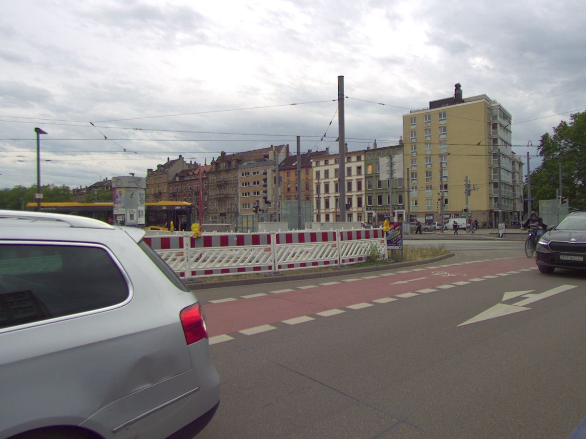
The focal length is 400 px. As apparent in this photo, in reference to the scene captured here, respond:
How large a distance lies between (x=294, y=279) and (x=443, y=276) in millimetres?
3650

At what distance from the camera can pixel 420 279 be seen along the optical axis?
361 inches

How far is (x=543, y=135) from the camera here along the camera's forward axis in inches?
2946

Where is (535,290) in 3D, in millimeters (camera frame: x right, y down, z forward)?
(4687, 1323, 7765)

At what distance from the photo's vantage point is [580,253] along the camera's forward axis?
31.1 feet

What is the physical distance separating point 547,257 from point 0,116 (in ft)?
65.7

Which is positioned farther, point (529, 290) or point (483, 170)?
point (483, 170)

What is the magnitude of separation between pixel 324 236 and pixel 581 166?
7657cm

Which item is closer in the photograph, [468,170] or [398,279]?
[398,279]

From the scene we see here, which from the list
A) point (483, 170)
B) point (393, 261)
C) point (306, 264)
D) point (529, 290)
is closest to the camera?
point (529, 290)

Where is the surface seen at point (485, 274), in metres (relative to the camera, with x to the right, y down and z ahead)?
(4.79, 1.32, 9.94)

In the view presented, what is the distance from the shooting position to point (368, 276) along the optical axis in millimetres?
9744

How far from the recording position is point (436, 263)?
12.2 m

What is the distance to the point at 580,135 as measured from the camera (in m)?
73.1

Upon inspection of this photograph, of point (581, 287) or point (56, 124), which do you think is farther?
point (56, 124)

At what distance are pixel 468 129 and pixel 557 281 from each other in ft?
238

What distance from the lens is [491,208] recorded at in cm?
7329

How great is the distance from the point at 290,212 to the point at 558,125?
5721 centimetres

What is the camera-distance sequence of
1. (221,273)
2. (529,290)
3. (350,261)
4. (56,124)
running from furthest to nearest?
(56,124), (350,261), (221,273), (529,290)

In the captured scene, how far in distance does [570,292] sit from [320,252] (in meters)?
6.39

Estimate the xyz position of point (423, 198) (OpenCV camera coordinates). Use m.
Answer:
(25.90, -4.03, 79.27)

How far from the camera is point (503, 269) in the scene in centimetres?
1089

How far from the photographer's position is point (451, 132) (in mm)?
75731
